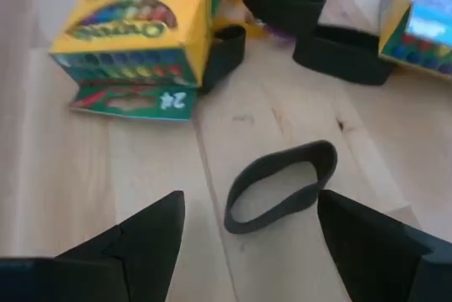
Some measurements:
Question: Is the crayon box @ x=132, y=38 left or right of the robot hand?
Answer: left

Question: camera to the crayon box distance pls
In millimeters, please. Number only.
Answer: 122

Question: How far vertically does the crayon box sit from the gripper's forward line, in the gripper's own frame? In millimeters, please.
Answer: up by 63

